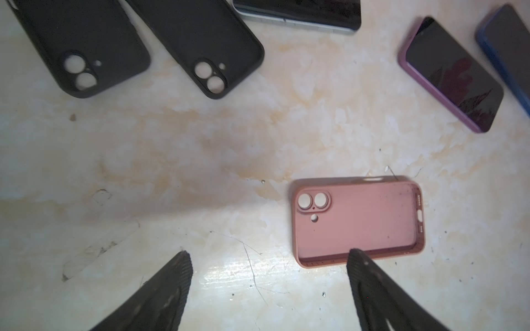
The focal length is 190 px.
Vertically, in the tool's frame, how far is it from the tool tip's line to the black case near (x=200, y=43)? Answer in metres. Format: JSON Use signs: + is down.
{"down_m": -0.100}
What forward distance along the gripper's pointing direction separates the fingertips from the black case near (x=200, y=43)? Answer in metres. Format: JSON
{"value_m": 0.150}
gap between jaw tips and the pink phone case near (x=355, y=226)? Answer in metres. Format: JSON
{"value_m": 0.143}
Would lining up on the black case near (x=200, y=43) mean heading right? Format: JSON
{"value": false}
